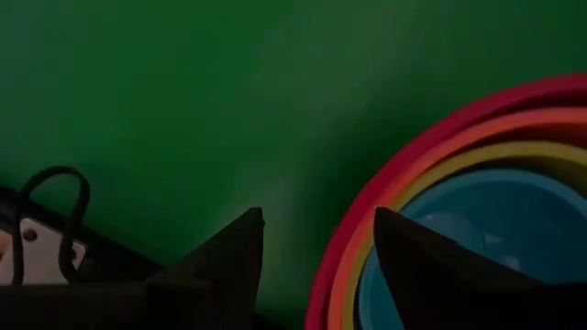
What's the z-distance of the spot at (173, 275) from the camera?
5.8 centimeters
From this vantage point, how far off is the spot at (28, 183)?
21.6 centimeters
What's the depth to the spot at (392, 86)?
23.1 centimeters
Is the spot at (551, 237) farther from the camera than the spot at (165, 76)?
no
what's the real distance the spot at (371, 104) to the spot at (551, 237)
14.2 centimeters
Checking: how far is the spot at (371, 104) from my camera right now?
23.2 centimeters
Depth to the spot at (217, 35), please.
21.5 centimeters
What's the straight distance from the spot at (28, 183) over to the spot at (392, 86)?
28.2 centimeters
